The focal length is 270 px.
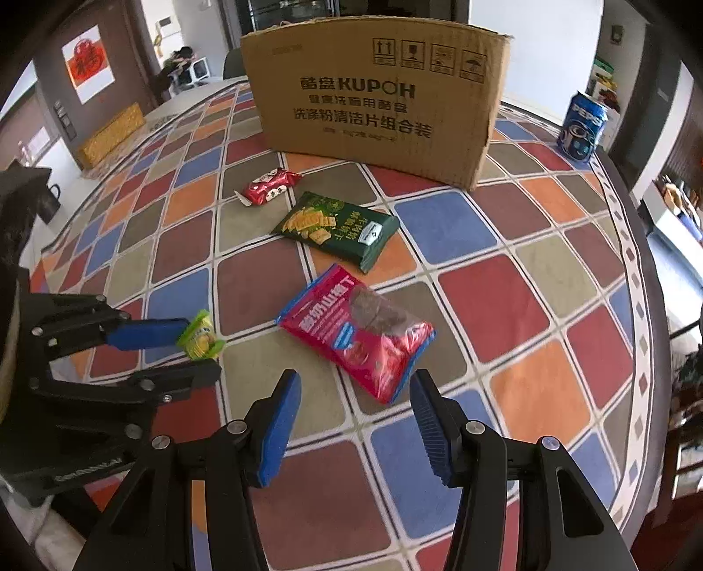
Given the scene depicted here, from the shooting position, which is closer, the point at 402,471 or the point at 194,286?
the point at 402,471

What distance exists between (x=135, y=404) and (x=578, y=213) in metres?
0.38

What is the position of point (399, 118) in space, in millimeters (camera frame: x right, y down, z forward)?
(36, -149, 181)

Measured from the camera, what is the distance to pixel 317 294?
0.530 feet

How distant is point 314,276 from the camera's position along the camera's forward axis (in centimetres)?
18.2

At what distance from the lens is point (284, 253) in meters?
0.19

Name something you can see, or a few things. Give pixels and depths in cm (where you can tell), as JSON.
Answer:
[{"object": "red bag", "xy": [358, 336], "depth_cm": 14.3}, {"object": "green snack", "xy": [200, 337], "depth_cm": 13.5}, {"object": "box", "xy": [376, 97], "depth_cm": 16.9}, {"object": "blue soda can", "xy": [583, 128]}, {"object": "little red packet", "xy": [270, 187], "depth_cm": 21.5}]

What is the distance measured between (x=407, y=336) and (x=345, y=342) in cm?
3.4

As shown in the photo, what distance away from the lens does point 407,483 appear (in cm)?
11.7

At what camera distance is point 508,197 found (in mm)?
215

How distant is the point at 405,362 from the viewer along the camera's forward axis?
13.9 cm

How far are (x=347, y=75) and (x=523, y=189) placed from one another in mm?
200

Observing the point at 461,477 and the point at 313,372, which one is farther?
the point at 313,372

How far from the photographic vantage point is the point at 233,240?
0.674ft

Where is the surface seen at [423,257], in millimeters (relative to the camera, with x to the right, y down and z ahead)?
(48, -32, 185)

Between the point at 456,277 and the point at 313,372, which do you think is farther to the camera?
the point at 456,277

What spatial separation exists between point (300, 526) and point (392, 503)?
5.1cm

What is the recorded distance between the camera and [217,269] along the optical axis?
19.3cm
